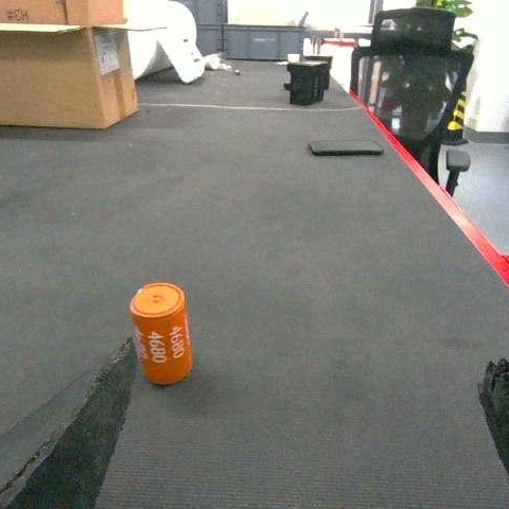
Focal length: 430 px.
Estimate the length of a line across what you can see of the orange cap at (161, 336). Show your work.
True span ≈ 9.0 cm
Endpoints: (154, 284), (169, 384)
Span in pixels = √((169 − 154)² + (384 − 284)²) = 101 px
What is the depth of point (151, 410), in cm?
35.3
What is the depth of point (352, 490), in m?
0.301
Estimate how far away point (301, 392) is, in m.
0.372
